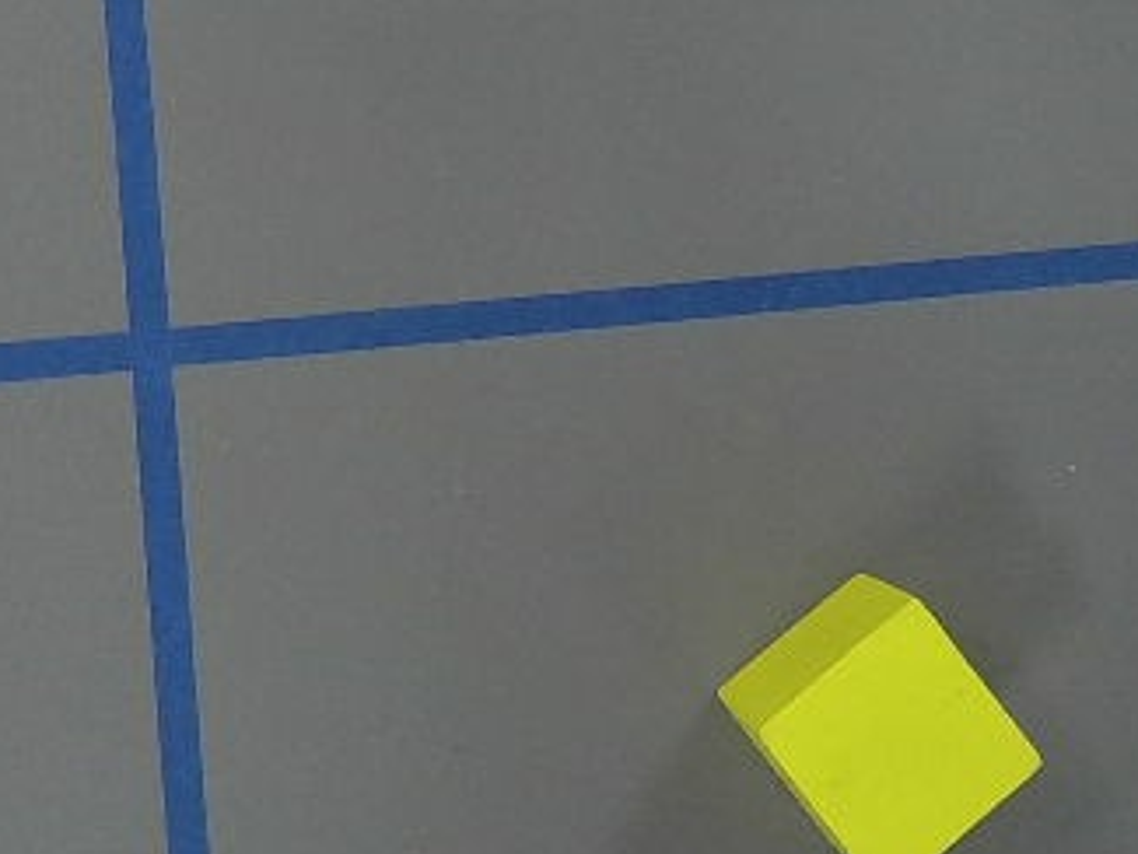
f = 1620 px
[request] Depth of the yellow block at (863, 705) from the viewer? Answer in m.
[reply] Around 0.376 metres.
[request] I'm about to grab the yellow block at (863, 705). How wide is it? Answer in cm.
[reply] Around 6.4 centimetres.
